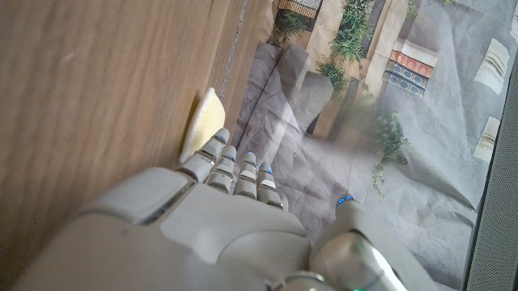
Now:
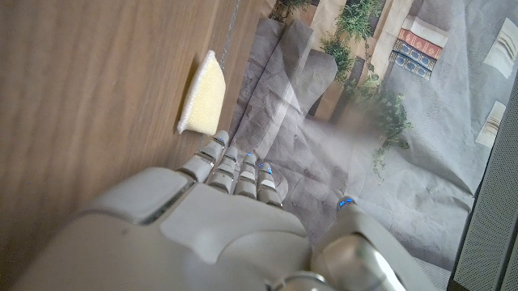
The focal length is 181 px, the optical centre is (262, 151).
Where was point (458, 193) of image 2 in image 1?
[460, 208]
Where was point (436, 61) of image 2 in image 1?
[428, 79]
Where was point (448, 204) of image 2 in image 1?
[451, 220]
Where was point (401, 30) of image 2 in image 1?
[393, 51]
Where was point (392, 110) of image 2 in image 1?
[388, 127]
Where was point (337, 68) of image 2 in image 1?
[333, 88]
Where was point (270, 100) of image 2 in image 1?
[269, 120]
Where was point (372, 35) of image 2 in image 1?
[365, 57]
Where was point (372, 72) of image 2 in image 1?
[367, 91]
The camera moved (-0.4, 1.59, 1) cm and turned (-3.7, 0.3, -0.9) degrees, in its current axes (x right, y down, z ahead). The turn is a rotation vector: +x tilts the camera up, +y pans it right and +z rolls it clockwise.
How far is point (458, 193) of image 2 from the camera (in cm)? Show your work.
Same point in image 1: (460, 208)
Lens distortion: small
Without the rotation = (460, 208) rotated by (3.7, -0.3, 0.9) degrees = (454, 198)
Parallax in y = 198 - 193 = 5 px, too small to triangulate
Depth by eye ~ 58.1 cm
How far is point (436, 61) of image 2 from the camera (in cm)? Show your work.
Same point in image 1: (428, 79)
Lens distortion: small, but non-square pixels can throw off triangulation
Depth by eye ~ 54.5 cm
